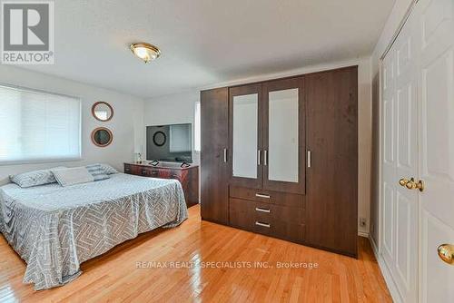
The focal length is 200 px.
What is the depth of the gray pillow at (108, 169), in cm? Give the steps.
Endpoints: (99, 163), (116, 173)
True span ≈ 35.7 cm
Span in the image = √((116 - 99)² + (173 - 163)²) = 20 px
Distance = focal length · true span / span in the image = 200 · 35.7 / 20 = 357.0 cm
